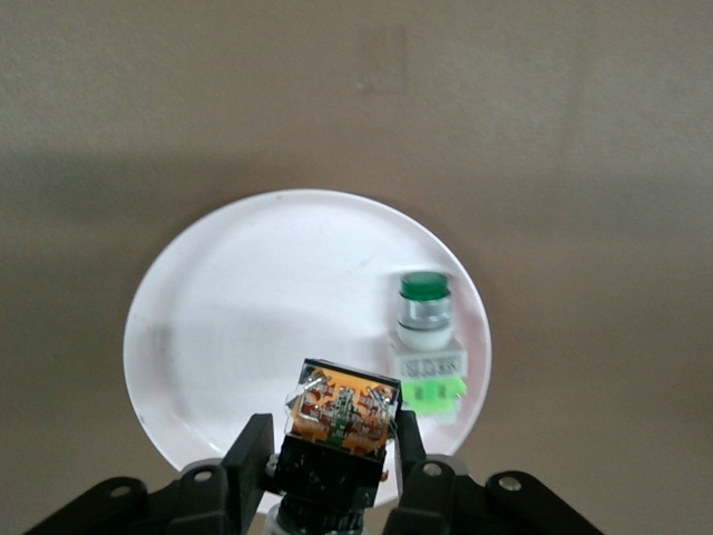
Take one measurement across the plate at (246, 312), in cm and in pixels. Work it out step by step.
Physical size: about 17.9 cm
Edges: (123, 335), (486, 316)
Apparent size = sqrt((486 - 123)^2 + (335 - 316)^2) = 363 px
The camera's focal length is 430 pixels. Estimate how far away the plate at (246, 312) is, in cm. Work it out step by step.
Distance = focal length * physical size / apparent size = 430 * 17.9 / 363 = 21.2 cm
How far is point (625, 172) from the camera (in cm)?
22.1
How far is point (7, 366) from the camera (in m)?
0.226
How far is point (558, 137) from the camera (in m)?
0.214
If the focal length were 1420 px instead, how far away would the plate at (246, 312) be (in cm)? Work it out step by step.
Distance = focal length * physical size / apparent size = 1420 * 17.9 / 363 = 70.0 cm
